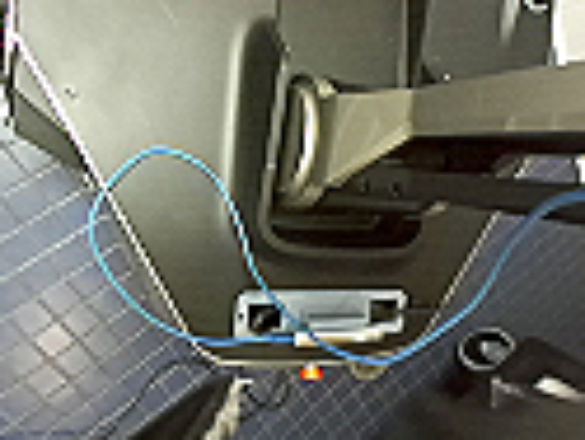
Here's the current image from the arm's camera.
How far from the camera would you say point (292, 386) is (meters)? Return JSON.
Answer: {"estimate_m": 0.83}
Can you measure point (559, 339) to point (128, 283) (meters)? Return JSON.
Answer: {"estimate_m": 1.16}
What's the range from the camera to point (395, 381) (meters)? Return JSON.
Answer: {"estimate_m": 0.91}
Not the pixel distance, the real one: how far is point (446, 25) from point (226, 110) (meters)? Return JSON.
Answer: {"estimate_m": 0.30}
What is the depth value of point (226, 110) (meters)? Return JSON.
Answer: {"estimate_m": 0.41}
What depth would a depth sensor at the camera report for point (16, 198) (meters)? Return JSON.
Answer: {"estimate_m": 0.58}
